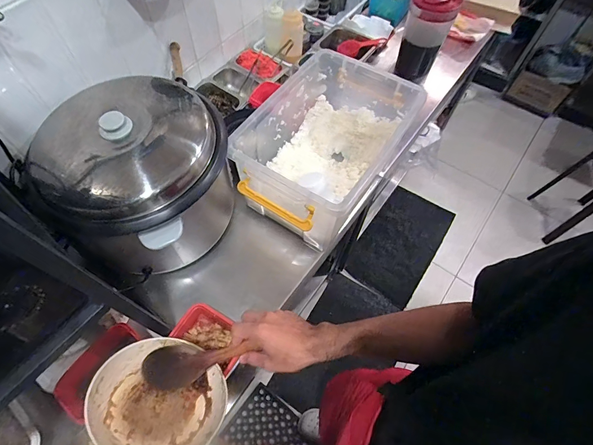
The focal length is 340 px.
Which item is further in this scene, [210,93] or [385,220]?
[385,220]

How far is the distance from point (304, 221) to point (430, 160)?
967mm

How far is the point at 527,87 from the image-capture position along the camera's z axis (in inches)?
86.06

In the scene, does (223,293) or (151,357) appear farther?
(223,293)

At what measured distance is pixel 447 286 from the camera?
5.722 feet

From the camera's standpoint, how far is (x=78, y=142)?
597mm

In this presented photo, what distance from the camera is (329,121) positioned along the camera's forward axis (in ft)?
3.132

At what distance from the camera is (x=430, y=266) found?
175.5cm

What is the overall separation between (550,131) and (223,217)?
2225mm

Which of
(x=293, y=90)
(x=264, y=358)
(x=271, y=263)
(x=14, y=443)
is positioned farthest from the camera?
(x=271, y=263)

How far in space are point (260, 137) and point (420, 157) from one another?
0.848 metres

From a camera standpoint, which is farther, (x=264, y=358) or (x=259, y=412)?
(x=259, y=412)

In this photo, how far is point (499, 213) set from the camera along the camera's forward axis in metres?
1.914

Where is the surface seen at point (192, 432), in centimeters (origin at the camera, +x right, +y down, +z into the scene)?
(-16.3, 32.7, 52.0)

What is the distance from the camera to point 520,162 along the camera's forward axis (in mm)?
2086

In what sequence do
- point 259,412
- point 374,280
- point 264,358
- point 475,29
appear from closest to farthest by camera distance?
point 264,358, point 475,29, point 259,412, point 374,280

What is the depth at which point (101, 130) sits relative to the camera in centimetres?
59.3

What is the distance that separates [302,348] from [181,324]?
323mm

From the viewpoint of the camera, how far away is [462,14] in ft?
3.602

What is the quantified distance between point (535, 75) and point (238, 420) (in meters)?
2.485

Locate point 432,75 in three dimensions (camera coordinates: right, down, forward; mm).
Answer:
(475, -515, 1228)

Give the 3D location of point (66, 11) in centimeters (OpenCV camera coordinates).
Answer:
(-44.8, -40.9, 63.5)

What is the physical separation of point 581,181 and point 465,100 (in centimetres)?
79.9
